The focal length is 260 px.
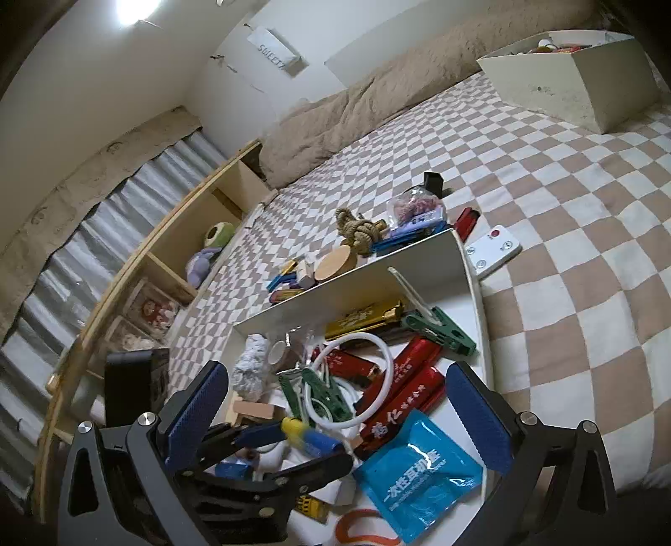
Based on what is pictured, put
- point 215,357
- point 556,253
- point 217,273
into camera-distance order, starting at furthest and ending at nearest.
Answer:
1. point 217,273
2. point 215,357
3. point 556,253

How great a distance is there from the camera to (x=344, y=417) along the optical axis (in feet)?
0.60

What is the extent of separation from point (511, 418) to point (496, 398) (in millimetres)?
11

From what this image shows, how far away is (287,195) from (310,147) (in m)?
0.25

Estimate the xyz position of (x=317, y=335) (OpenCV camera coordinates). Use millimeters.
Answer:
(-22, 49, 267)

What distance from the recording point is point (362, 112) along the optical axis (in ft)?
2.91

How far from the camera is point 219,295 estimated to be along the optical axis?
2.293ft

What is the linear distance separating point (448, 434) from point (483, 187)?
0.27 m

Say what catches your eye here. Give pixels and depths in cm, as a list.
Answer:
- white remote [493,251]: 19.0 cm
- red lighter [468,221]: 23.8 cm
- wooden shelf [167,251]: 94.7 cm
- blue packet [419,470]: 11.3 cm

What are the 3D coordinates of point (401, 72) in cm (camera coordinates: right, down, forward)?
(25.5, -86.4, 74.6)

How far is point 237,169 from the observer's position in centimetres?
117.1

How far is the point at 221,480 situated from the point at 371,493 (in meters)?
0.09

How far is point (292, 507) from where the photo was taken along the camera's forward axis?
0.10 meters

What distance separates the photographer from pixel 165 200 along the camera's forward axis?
3.514ft

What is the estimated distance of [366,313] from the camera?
0.22m

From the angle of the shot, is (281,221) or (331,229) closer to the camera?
(331,229)

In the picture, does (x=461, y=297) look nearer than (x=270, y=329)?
Yes

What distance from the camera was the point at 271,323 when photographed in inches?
11.88
